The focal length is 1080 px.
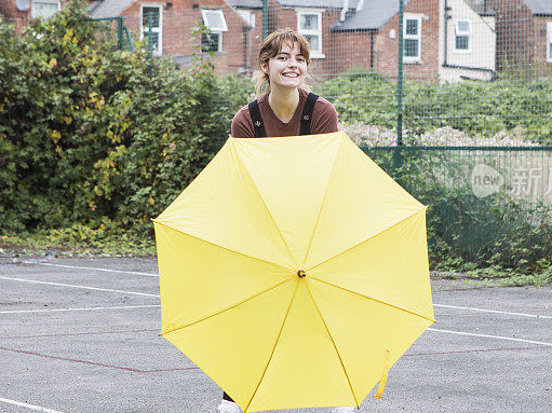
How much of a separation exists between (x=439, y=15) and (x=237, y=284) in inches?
477

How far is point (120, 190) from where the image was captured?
1730 cm

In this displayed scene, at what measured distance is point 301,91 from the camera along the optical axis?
5553mm

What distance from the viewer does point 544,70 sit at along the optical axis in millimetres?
13454

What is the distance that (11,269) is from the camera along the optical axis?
45.6ft

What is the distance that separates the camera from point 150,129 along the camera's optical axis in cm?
1692

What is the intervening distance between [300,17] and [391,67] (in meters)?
3.14

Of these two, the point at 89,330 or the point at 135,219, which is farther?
the point at 135,219

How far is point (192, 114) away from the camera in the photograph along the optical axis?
1686cm

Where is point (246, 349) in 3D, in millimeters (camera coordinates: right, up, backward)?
(-127, -626, -4712)

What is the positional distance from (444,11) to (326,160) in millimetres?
11095

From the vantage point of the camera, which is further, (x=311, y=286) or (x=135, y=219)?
(x=135, y=219)

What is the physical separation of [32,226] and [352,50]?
19.6ft

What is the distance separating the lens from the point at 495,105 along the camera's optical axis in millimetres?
13942

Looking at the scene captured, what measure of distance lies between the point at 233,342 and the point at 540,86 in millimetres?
9617

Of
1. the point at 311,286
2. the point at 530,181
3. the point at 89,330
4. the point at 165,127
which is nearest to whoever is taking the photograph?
the point at 311,286

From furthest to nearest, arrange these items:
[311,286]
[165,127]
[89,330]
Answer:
1. [165,127]
2. [89,330]
3. [311,286]

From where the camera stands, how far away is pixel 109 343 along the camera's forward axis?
852 centimetres

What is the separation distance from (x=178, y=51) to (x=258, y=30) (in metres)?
1.38

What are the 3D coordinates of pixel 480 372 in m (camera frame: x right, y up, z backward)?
(1.40, -1.14, -7.41)

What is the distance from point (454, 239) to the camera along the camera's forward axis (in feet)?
46.6

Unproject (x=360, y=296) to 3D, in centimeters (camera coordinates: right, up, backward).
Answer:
(37, -39, -469)

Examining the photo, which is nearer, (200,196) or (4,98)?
(200,196)
